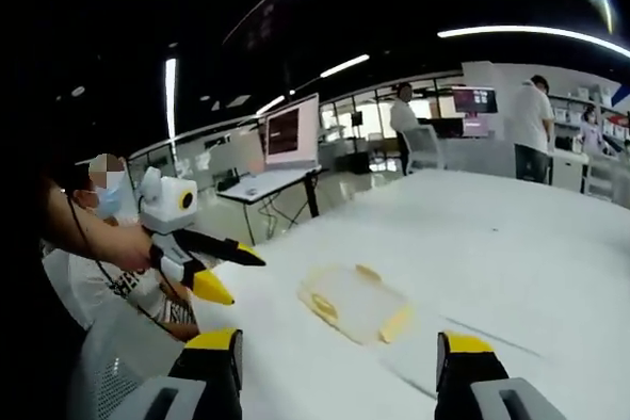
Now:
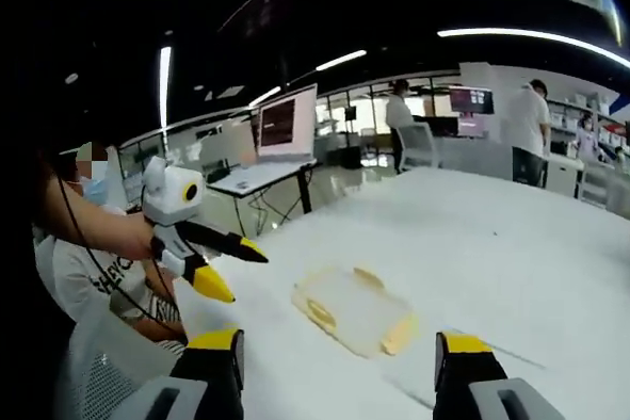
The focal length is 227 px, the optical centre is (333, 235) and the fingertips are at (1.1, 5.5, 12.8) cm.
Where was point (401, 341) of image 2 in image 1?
[397, 329]
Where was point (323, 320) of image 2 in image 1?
[326, 312]
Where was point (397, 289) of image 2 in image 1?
[394, 282]
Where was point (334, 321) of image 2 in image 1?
[336, 313]
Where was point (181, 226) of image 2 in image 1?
[179, 234]
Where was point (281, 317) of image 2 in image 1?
[286, 312]
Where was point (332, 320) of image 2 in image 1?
[334, 312]
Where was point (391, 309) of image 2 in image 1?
[389, 301]
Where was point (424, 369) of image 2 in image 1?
[425, 362]
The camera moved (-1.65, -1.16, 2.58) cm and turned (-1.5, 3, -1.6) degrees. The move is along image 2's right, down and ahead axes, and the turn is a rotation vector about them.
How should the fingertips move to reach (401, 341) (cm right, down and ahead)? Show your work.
Same point in image 1: (397, 329)
Lens distortion: noticeable, but triangulation still works here
With the camera's turn undone = (397, 329) rotated by (1.5, -3, 1.6) degrees = (381, 322)
Parallax in x = 381 - 401 = -20 px
Pixels from centre = 381 - 333 = 48 px
Depth = (focal length * move right - pixels from centre * move ahead) / parallax = (227 * (-1.65) - 48 * 2.58) / (-20) = (-374.55 - 123.84) / (-20) = -498.39 / (-20) = 24.9 cm
Right of the camera: about 8.3 cm
Down from the camera: about 13.1 cm
From the fingertips = (right, down, depth) - fingertips = (8.3, 13.1, 24.9) - (1.1, 5.5, 12.8) = (7.2, 7.6, 12.1) cm
Between the fingers? no
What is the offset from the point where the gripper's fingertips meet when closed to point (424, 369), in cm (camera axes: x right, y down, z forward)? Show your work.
Same point in image 1: (425, 362)
Lens distortion: too large to triangulate
Depth: about 20.9 cm
Right of the camera: about 10.3 cm
Down from the camera: about 15.2 cm
From the fingertips = (right, down, depth) - fingertips = (10.3, 15.2, 20.9) - (1.1, 5.5, 12.8) = (9.2, 9.7, 8.1) cm
Between the fingers? no
